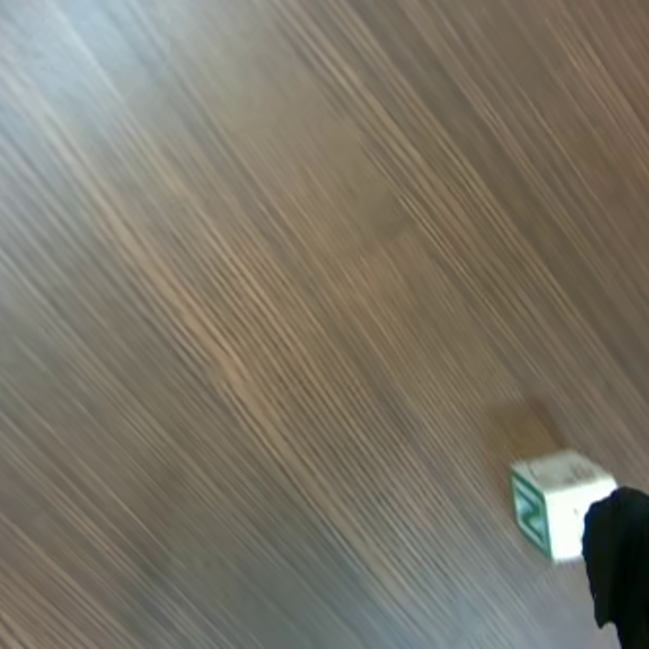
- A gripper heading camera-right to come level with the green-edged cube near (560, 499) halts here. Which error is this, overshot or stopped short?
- stopped short
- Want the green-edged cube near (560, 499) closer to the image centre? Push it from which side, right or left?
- right
